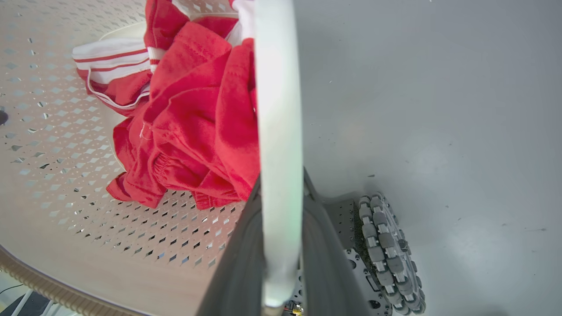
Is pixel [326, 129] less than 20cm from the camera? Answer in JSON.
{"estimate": false}
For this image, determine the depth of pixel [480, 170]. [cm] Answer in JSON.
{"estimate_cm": 35.0}
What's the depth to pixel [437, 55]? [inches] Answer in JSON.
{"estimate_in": 12.3}
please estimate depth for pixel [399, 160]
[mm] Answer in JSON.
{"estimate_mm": 380}
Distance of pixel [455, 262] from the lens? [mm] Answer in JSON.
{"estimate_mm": 460}
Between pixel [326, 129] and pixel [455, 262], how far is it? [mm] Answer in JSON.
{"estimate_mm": 422}
